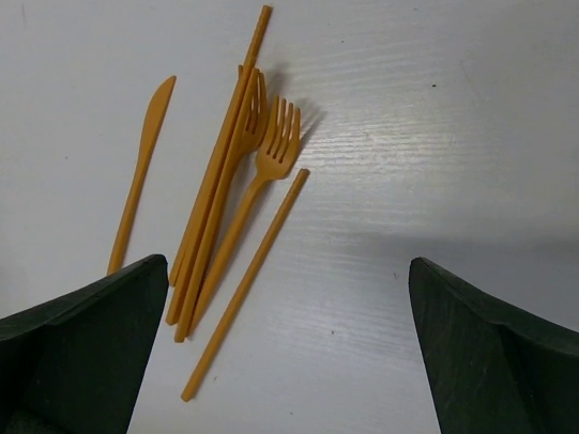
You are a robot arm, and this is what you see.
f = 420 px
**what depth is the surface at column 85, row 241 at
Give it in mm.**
337 millimeters, roughly.

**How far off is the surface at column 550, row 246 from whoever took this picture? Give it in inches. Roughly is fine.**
It's about 7 inches away.

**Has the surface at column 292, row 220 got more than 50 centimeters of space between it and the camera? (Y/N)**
N

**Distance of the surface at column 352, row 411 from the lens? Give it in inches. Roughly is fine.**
Around 9 inches.

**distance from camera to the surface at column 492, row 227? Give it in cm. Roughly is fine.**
Its depth is about 19 centimeters.

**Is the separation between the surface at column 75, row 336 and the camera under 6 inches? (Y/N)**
Y

